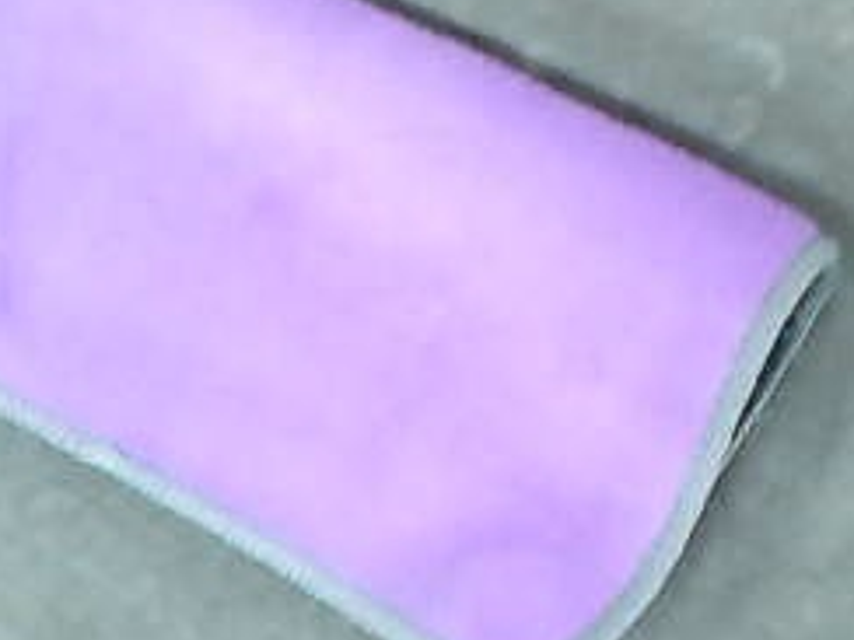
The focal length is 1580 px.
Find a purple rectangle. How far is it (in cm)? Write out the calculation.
Location: (299, 288)
Edge pixels: (134, 488), (419, 11)
Apparent size = sqrt((419 - 134)**2 + (488 - 11)**2) = 556 px
True size ~ 12.3 cm
Depth = focal length * true size / apparent size = 1580 * 12.3 / 556 = 35.0 cm
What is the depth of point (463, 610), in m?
0.319
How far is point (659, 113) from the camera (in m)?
0.340
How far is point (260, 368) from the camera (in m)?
0.348
